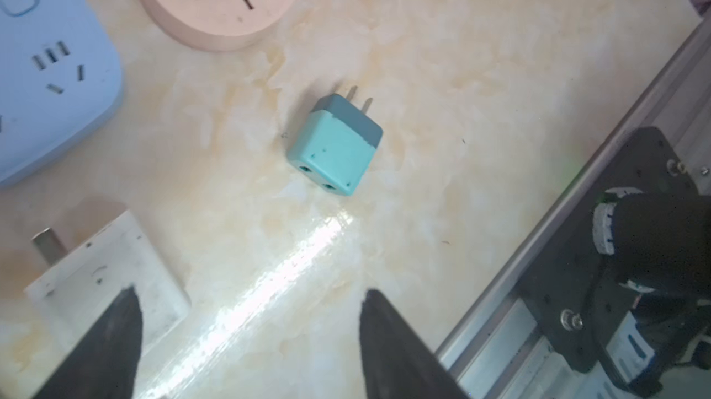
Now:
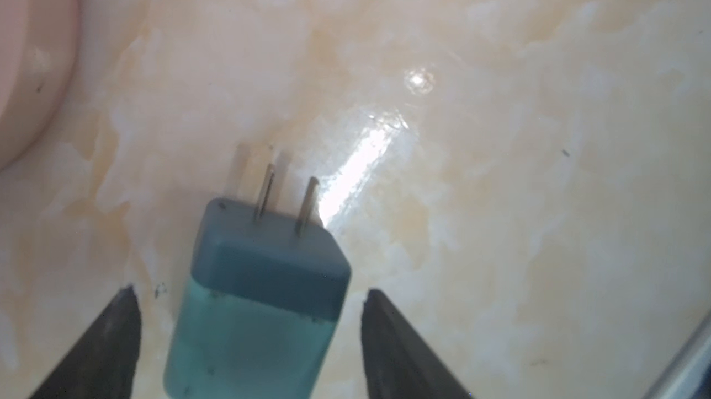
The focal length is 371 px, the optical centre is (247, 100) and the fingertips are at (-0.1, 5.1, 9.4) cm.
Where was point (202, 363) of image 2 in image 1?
[321, 145]
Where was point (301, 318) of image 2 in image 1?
[364, 141]
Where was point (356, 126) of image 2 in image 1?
[382, 93]
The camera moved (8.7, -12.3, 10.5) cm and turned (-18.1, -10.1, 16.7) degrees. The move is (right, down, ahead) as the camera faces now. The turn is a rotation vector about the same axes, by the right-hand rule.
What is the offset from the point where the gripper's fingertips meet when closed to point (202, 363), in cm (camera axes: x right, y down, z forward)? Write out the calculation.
Match in image 1: (321, 145)
Lens distortion: small
With the camera's turn undone = (321, 145) rotated by (18.1, 10.1, -16.7) degrees = (387, -8)
Disparity in y = -8 − 363 = -371 px
Pixels from centre = -8 − 100 = -108 px
Depth = (focal length × move down − pixels from centre × move ahead) / disparity = (371 × (-12.3) − (-108) × 10.5) / (-371) = (-4563.3 − (-1134)) / (-371) = -3429.3 / (-371) = 9.2 cm
Right of the camera ≈ -1.1 cm
Down from the camera ≈ 6.2 cm
Offset = (right, down, depth) − fingertips = (-1.1, 6.2, 9.2) − (-0.1, 5.1, 9.4) = (-1.0, 1.1, -0.2) cm
Between the fingers? yes
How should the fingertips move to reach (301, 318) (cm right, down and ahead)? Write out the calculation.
Match in image 1: (364, 141)
Lens distortion: small
With the camera's turn undone = (364, 141) rotated by (18.1, 10.1, -16.7) degrees = (435, -28)
Disparity in y = -28 − 318 = -346 px
Pixels from centre = -28 − 100 = -128 px
Depth = (focal length × move down − pixels from centre × move ahead) / disparity = (371 × (-12.3) − (-128) × 10.5) / (-346) = (-4563.3 − (-1344)) / (-346) = -3219.3 / (-346) = 9.3 cm
Right of the camera ≈ 1.4 cm
Down from the camera ≈ 5.1 cm
Offset = (right, down, depth) − fingertips = (1.4, 5.1, 9.3) − (-0.1, 5.1, 9.4) = (1.5, 0.0, -0.1) cm
Between the fingers? yes
